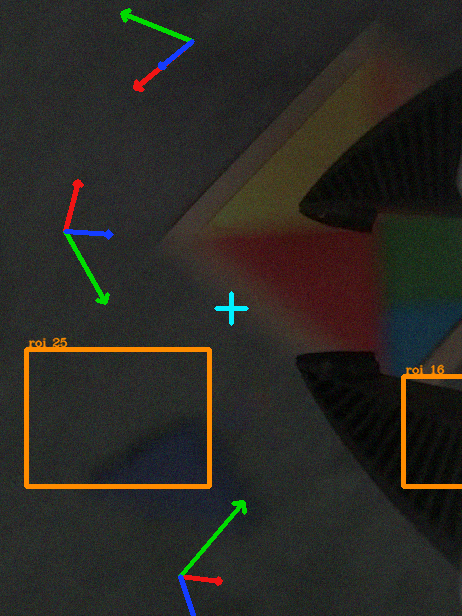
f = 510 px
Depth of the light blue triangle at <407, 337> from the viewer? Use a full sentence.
The light blue triangle at <407, 337> sits 200mm from the camera.
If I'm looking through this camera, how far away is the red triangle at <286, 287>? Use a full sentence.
Measured from the camera, the red triangle at <286, 287> is 206mm away.
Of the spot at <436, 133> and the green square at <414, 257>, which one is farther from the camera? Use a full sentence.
Of the green square at <414, 257> and the spot at <436, 133>, the one farther from the camera is the green square at <414, 257>.
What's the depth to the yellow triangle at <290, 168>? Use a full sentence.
From where the picture was taken, the yellow triangle at <290, 168> is about 212mm away.
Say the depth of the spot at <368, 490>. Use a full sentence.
Looking through the camera, the spot at <368, 490> is about 202mm away.
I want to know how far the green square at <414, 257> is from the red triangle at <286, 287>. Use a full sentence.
The direct distance between the green square at <414, 257> and the red triangle at <286, 287> works out to 53mm.
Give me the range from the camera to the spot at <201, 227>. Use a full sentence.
In camera coordinates, the spot at <201, 227> has a depth of 213mm.
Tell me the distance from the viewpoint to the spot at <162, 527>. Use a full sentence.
The depth of the spot at <162, 527> is 206mm.
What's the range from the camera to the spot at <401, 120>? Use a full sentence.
The scene depth at the spot at <401, 120> is 93mm.
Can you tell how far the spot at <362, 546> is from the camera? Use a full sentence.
Seen from the camera, the spot at <362, 546> lies at a depth of 199mm.
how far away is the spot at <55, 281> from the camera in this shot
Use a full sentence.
Seen from the camera, the spot at <55, 281> lies at a depth of 224mm.
